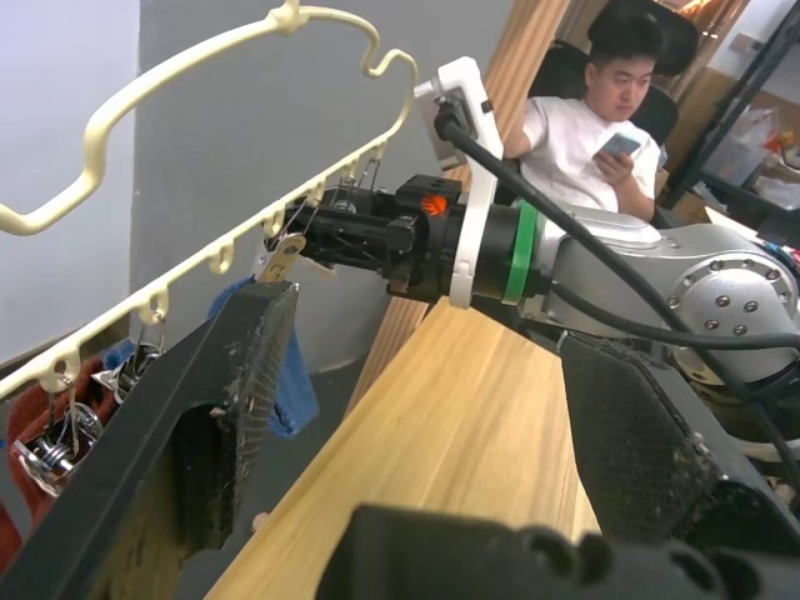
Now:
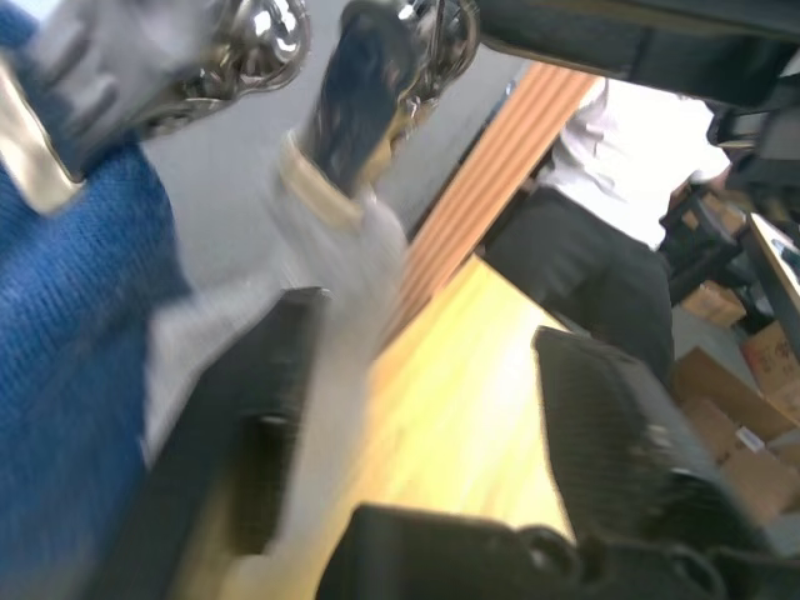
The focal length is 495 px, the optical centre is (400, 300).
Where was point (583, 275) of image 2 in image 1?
hidden
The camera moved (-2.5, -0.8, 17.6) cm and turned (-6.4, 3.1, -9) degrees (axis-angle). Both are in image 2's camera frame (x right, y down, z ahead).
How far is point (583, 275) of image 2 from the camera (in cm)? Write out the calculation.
In image 1: hidden, so can't triangulate
Estimated depth ≈ 94.9 cm
